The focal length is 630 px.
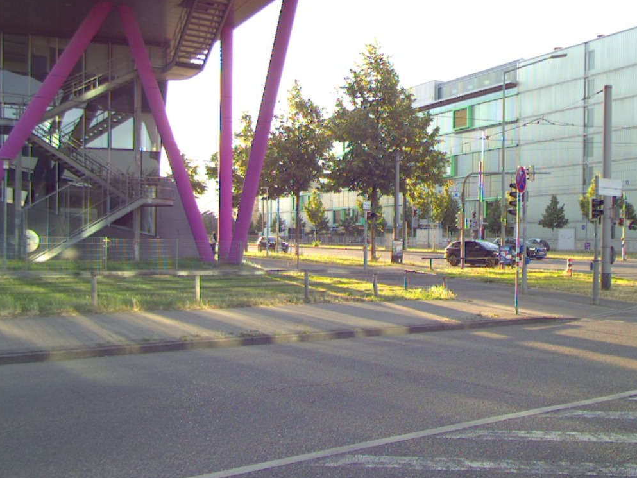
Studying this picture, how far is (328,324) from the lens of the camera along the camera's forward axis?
36.6 ft

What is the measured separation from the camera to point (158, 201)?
34.6 metres

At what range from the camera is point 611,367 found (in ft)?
25.7

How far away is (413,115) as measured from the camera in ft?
124

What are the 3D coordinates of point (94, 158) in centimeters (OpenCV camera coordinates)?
(-1238, -426, 3537)

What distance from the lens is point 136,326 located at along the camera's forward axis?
10.4m

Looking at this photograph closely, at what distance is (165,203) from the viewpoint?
38706mm

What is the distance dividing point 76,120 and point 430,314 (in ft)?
113

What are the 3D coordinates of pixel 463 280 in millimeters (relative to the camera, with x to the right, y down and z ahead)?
(5164, 1435, 22253)

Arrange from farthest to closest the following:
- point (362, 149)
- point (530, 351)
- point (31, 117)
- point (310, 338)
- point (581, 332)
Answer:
point (362, 149), point (31, 117), point (581, 332), point (310, 338), point (530, 351)

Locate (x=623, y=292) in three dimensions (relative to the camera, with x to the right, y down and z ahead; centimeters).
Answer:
(914, 155, 1864)

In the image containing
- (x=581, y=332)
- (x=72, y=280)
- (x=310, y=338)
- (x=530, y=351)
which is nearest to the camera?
(x=530, y=351)

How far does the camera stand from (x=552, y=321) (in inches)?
501

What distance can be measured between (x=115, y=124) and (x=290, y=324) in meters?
34.9

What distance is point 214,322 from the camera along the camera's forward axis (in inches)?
433

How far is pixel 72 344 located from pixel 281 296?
633 centimetres

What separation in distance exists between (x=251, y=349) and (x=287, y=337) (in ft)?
4.07

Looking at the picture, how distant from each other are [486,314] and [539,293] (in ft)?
20.2

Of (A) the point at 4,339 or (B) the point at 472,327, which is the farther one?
(B) the point at 472,327

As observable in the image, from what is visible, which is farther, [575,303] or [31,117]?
[31,117]

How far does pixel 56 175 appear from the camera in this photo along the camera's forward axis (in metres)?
35.0

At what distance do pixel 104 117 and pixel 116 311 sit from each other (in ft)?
85.5

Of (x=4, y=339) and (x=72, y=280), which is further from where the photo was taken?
(x=72, y=280)
